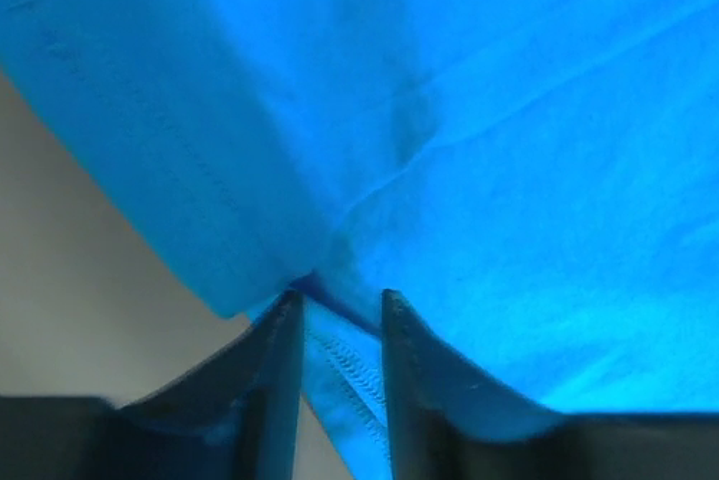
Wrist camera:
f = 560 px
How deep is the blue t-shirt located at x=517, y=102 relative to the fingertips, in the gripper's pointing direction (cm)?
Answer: 3.3 cm
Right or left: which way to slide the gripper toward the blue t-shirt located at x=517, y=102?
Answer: Right
